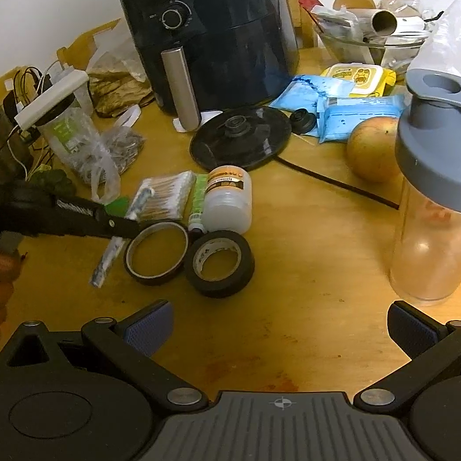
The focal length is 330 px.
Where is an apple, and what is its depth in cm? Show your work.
Position in the image: (373, 152)
Endpoints: (371, 117), (371, 183)
Size in the image = 183 - 117 = 66 px
True size ≈ 7.2 cm
Distance from the camera = focal length * true size / size in the image = 330 * 7.2 / 66 = 36.0 cm
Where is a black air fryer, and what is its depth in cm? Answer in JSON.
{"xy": [215, 31], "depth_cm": 40.0}
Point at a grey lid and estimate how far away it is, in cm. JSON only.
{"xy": [456, 189], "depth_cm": 14.5}
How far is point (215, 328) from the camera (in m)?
0.29
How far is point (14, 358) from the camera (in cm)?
6.0
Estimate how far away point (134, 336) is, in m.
0.09
